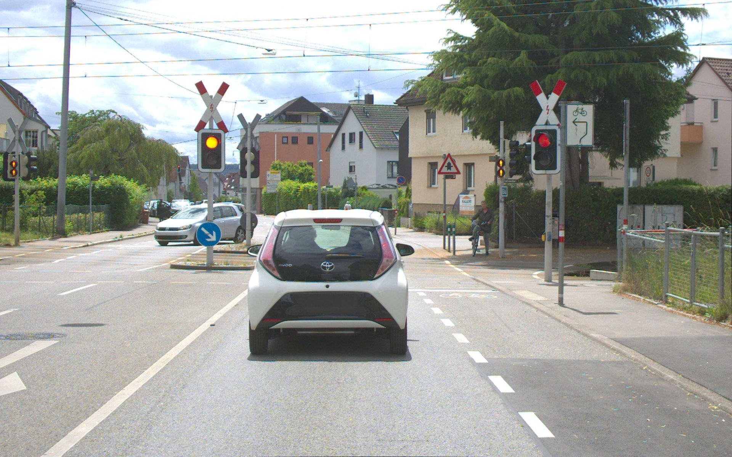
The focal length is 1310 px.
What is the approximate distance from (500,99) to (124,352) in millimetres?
27074

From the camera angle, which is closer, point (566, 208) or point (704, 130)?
point (566, 208)

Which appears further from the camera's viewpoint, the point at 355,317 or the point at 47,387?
the point at 355,317

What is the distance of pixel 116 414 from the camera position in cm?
940

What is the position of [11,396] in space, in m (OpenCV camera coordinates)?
(-2.78, 1.35, 10.30)

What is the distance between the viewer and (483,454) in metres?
8.02

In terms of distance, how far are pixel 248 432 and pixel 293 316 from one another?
149 inches

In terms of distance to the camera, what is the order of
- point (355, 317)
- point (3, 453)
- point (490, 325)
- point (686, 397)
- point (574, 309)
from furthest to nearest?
point (574, 309)
point (490, 325)
point (355, 317)
point (686, 397)
point (3, 453)

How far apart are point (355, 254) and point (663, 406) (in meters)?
3.72

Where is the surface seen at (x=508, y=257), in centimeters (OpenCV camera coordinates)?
(434, 99, 3924)

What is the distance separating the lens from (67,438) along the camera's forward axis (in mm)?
8507

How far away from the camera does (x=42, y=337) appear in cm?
1483

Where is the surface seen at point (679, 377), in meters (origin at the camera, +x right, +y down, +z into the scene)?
(2.82, 1.36, 11.62)

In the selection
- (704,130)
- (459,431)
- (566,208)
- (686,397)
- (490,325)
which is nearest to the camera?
(459,431)

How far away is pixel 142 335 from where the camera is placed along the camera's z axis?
15.1 m

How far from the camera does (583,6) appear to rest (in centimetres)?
4034

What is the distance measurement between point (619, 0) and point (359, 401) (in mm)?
29794

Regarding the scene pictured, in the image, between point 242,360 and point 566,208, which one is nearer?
point 242,360

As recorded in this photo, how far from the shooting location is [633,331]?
52.2 ft

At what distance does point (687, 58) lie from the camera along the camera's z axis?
39.7m

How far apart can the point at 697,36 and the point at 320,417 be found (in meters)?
31.1

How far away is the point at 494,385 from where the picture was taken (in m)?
11.1

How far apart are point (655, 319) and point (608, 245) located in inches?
931
